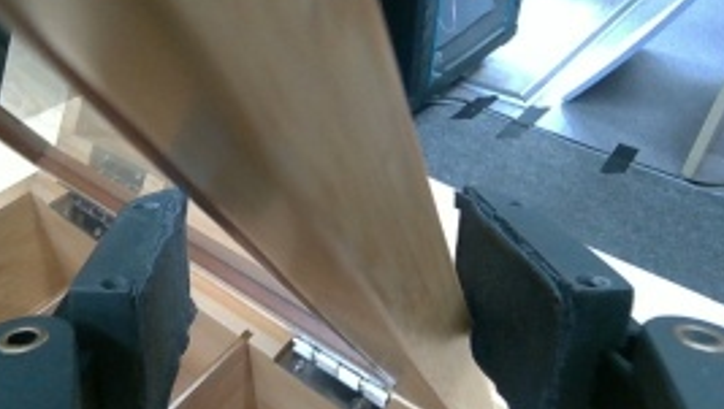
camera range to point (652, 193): 1.42 metres
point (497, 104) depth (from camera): 1.69 metres
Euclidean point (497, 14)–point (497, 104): 0.35 metres
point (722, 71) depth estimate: 1.84 metres
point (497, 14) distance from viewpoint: 1.86 metres
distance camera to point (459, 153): 1.52 metres
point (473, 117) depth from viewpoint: 1.64 metres
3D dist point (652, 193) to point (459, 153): 0.43 metres
